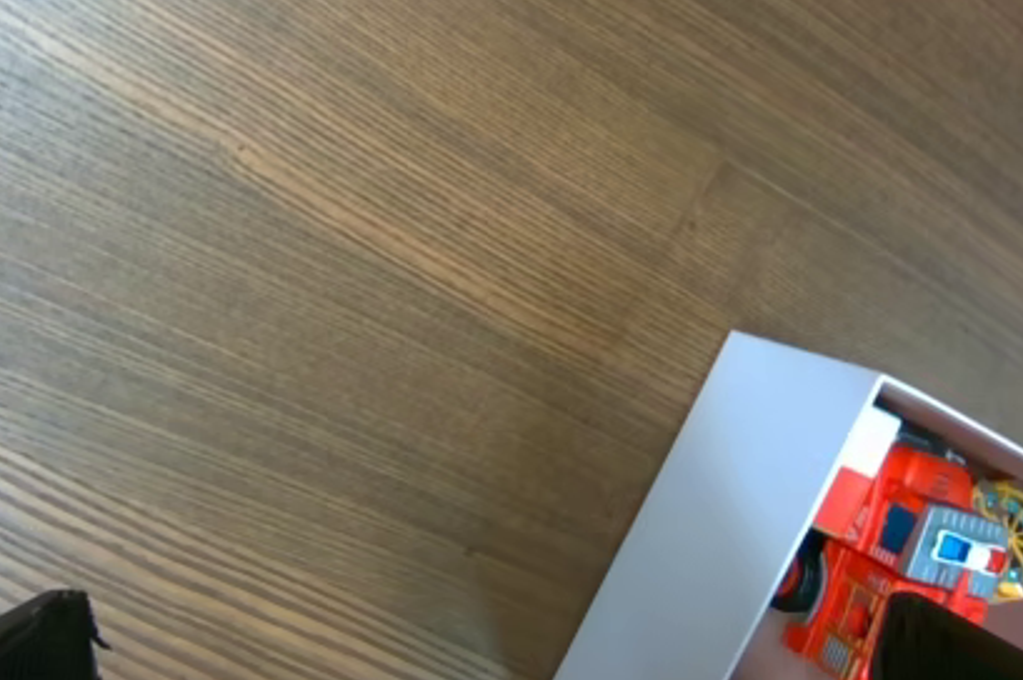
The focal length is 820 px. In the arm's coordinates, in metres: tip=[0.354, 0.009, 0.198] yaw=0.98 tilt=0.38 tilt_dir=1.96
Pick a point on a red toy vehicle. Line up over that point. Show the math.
Red toy vehicle: pixel (901, 541)
Going straight down, the gripper lands at: (361, 355)
Gap right in the image ≈ 0.190 m
Gap up in the image ≈ -0.065 m
Image right, in the arm's axes = (cos(yaw), sin(yaw)) = (cos(0.98), sin(0.98)) = (0.557, 0.830)
Image up, in the arm's axes = (-sin(yaw), cos(yaw)) = (-0.830, 0.557)
Move = gap right * image right + gap up * image up = 0.190 * (0.557, 0.830) + (-0.065) * (-0.830, 0.557) = (0.160, 0.121) m
Target = tip + move = (0.354, 0.009) + (0.160, 0.121) = (0.514, 0.130) m
Length of the move = sqrt(0.160^2 + 0.121^2) = 0.201 m
Lined up before the move (within 0.02 m)? 0.201 >= 0.02, so no
